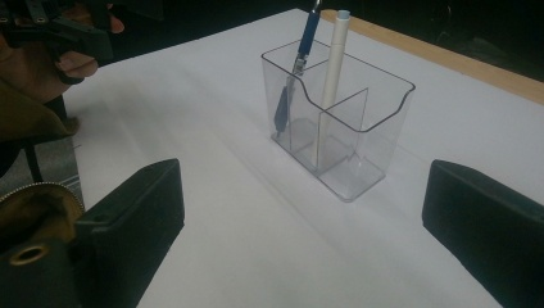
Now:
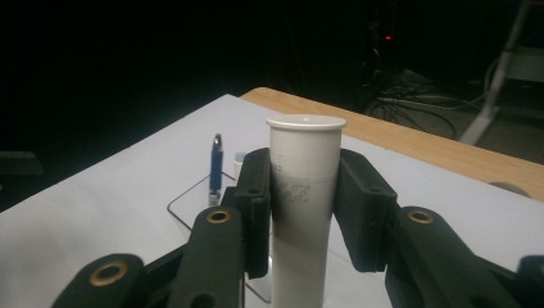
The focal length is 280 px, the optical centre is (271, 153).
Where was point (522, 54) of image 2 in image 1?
out of view
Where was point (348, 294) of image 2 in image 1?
[408, 175]
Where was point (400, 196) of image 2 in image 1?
[472, 113]
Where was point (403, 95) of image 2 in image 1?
hidden
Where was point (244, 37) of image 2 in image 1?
out of view
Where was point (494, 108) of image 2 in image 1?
out of view
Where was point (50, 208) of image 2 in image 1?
[128, 75]
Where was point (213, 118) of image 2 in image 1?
[282, 27]
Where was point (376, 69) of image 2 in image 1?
[444, 31]
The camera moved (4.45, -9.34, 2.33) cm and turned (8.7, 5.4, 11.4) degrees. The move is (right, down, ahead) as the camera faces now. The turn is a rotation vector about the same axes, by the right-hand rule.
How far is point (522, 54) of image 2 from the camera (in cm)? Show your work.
In image 1: out of view, so can't triangulate
Estimated depth ≈ 125.8 cm
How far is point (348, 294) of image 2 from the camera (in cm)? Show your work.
In image 1: (408, 175)
Lens distortion: small
With the camera's turn undone = (408, 175) rotated by (-8.7, -5.4, -11.4) degrees = (384, 192)
Parallax in y = 192 − 294 = -102 px
Pixels from centre = 192 − 153 = 39 px
Depth = (focal length × move down − pixels from centre × move ahead) / parallax = (280 × (-9.34) − 39 × 2.33) / (-102) = (-2615.2 − 90.87) / (-102) = -2706.07 / (-102) = 26.5 cm
